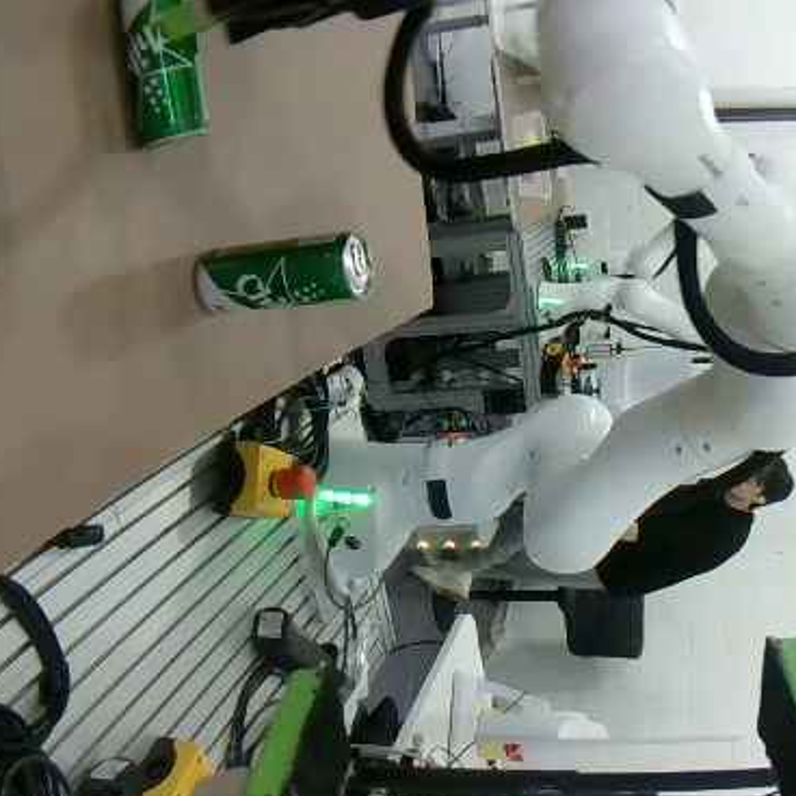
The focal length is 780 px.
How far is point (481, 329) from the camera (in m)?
2.768
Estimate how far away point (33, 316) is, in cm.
40.1
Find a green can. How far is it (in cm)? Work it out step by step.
Pixel: (325, 269)
Edge pixels: (280, 241), (287, 306)
Apparent size = √((287 − 280)² + (306 − 241)²) = 65 px
True size ≈ 4.9 cm
Depth = focal length × true size ÷ apparent size = 780 × 4.9 ÷ 65 = 58.8 cm
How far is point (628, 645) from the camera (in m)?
3.769
